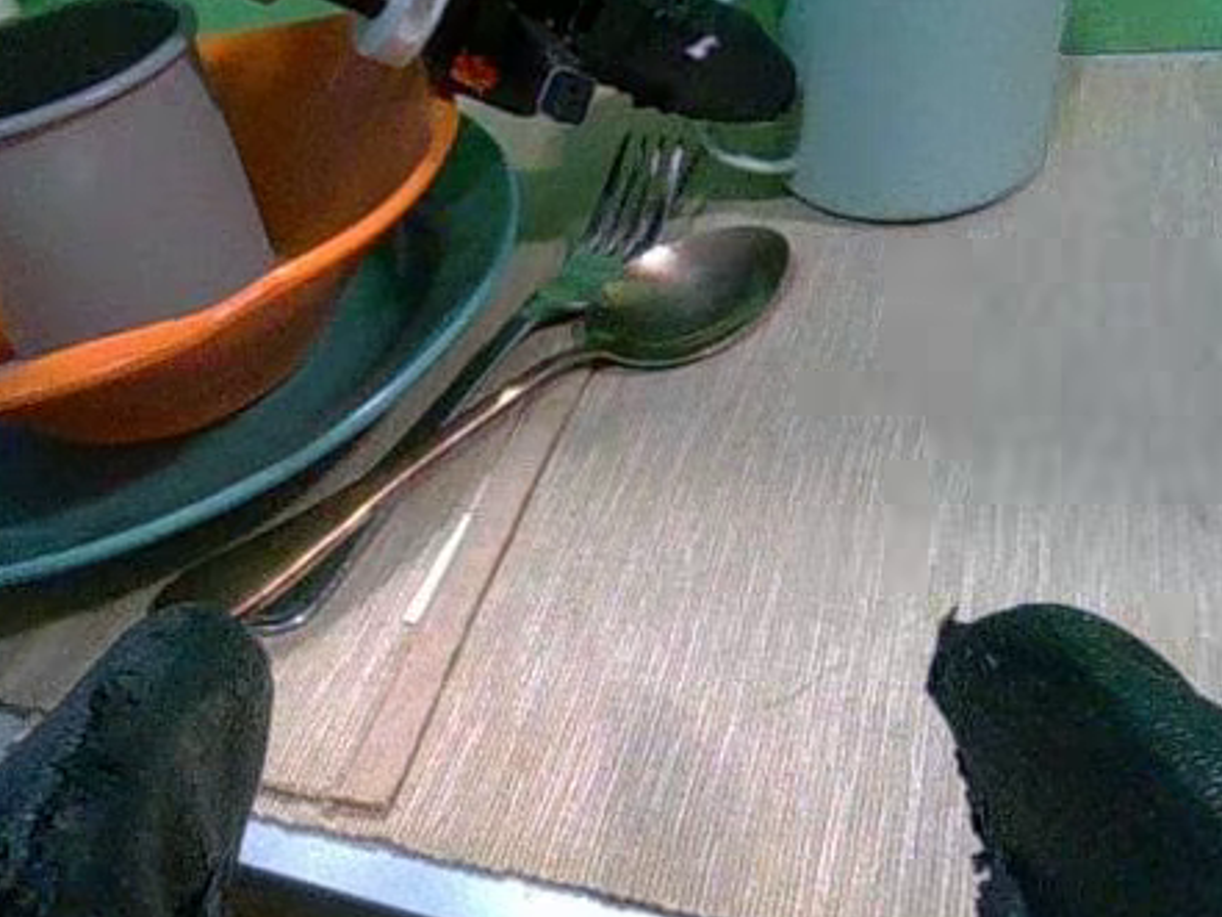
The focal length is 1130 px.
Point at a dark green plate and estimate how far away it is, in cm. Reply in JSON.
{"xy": [59, 508], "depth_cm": 28.3}
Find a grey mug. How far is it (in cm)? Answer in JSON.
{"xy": [98, 175], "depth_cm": 26.0}
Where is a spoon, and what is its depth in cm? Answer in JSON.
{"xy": [683, 300], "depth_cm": 30.1}
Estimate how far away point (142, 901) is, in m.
0.069
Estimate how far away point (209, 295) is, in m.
0.292
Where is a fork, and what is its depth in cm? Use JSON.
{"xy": [599, 264], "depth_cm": 31.7}
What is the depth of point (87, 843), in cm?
6.6
